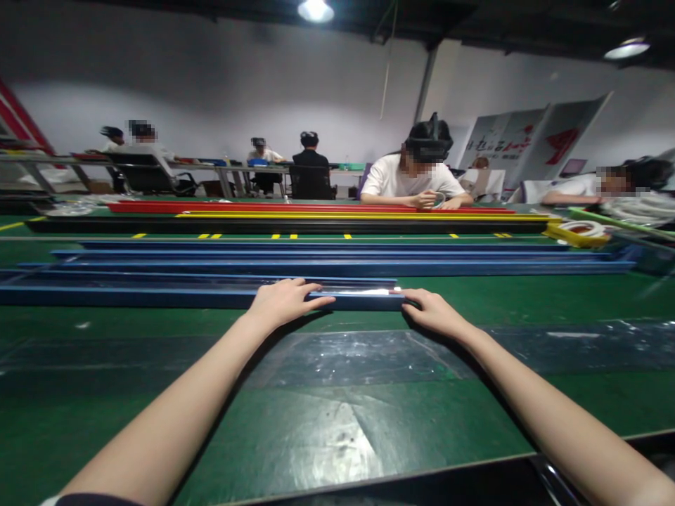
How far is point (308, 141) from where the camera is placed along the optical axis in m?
2.915

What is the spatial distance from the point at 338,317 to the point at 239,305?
0.167m

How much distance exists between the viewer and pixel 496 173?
3.373m

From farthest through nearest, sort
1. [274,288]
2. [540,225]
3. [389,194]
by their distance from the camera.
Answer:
[389,194] → [540,225] → [274,288]

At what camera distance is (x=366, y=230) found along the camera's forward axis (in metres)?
0.766

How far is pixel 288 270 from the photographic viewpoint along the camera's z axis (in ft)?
1.486

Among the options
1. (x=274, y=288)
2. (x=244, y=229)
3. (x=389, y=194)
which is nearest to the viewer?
(x=274, y=288)

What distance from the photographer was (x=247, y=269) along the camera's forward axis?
0.442m

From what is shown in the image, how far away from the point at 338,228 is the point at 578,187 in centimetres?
189.4

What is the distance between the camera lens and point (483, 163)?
313.8cm

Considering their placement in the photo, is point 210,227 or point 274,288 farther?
point 210,227

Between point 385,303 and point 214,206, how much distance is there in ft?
2.745

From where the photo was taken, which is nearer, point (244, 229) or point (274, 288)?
point (274, 288)

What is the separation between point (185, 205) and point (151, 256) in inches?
21.90

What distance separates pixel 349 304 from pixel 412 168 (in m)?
1.112

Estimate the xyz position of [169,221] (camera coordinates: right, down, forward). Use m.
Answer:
(-0.577, -0.146, 0.800)

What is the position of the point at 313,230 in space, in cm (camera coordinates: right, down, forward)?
(-8.0, -10.3, 76.5)

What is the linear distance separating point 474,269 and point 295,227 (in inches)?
22.14

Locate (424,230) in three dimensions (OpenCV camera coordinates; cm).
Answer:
(31.5, -10.7, 79.1)

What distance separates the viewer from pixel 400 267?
1.573ft

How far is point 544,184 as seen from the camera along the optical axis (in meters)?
1.980

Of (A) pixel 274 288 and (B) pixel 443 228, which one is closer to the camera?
(A) pixel 274 288

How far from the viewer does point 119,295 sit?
34.3 centimetres
